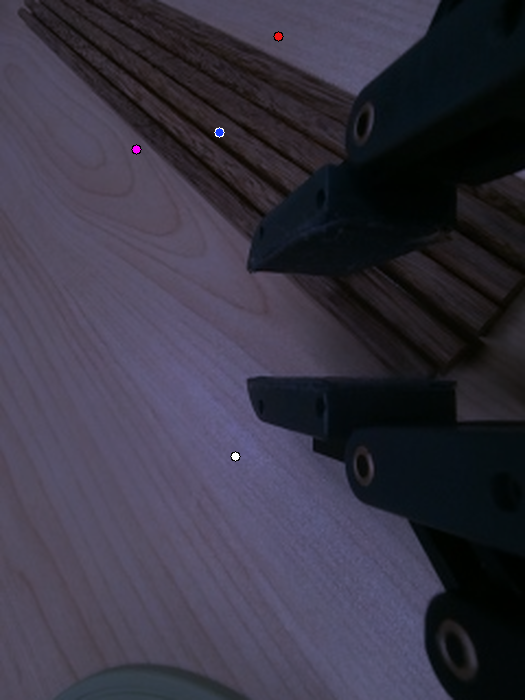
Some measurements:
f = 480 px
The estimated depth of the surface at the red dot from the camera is fifteen centimetres.
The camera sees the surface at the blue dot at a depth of fifteen centimetres.
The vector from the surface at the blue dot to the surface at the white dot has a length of ten centimetres.
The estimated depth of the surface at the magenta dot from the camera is seventeen centimetres.
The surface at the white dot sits thirteen centimetres from the camera.
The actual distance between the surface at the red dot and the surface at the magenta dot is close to six centimetres.
